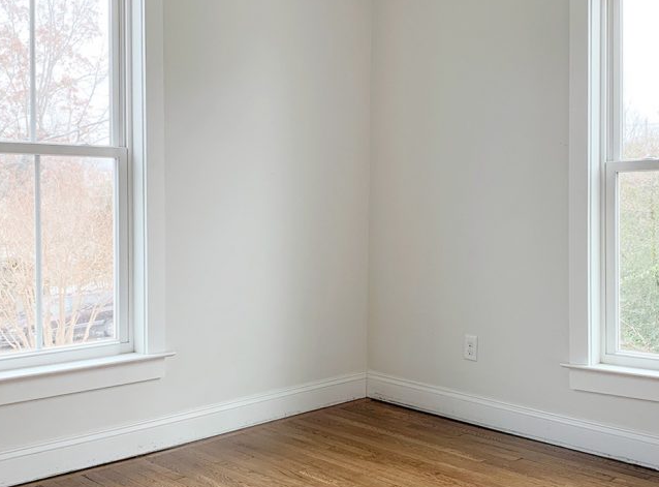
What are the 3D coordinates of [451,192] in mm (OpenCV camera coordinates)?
(638, -264, 4159)

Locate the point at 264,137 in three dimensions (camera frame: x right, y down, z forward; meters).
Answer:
(-0.33, -0.54, 4.03)

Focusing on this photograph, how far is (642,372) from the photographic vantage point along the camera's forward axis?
3434mm

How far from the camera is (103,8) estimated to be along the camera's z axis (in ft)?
11.4

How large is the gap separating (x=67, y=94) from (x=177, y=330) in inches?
45.4

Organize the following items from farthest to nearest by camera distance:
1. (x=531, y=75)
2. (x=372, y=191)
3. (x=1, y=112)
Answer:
(x=372, y=191) → (x=531, y=75) → (x=1, y=112)

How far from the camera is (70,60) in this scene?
3.37 metres

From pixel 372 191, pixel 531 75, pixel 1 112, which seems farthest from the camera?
pixel 372 191

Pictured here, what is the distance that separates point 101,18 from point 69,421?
172cm

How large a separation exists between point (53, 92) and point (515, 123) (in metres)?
2.13

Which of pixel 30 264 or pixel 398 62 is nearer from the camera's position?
pixel 30 264

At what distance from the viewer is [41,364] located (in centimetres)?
332

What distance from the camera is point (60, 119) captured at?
334 centimetres

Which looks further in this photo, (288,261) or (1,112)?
(288,261)

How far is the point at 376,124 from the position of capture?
4546 millimetres

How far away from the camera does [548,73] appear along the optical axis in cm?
372

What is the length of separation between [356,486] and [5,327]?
154cm

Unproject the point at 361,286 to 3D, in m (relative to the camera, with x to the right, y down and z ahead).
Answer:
(0.18, 0.25, 4.57)

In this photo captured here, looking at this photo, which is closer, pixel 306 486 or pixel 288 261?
pixel 306 486

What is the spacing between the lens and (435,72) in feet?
13.8

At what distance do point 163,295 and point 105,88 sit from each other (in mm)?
949

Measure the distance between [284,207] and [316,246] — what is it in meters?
0.31

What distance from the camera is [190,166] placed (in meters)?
3.72
